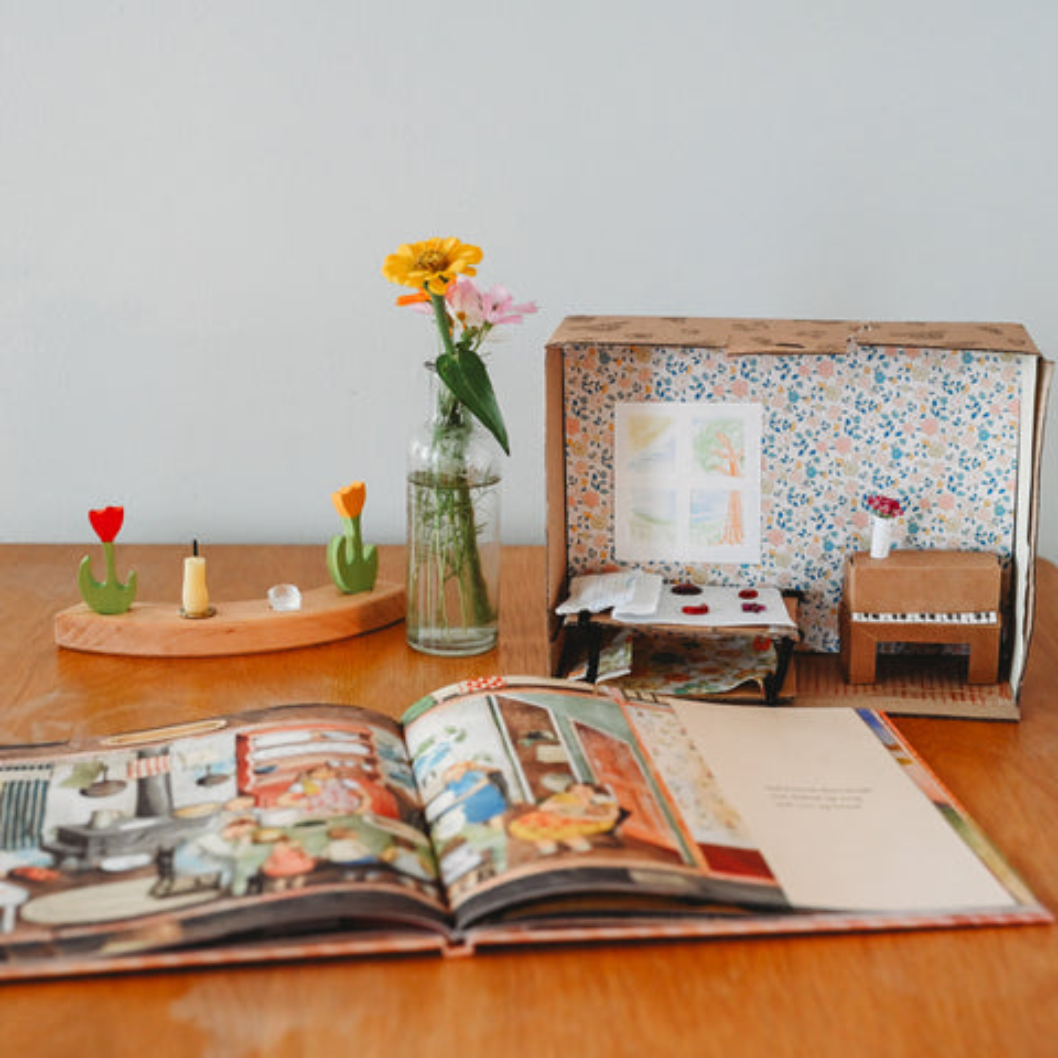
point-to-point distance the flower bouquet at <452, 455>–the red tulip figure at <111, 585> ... 0.21 metres
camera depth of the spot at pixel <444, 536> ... 1.21 metres
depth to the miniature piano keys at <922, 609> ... 1.16 metres
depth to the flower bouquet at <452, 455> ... 1.21 metres
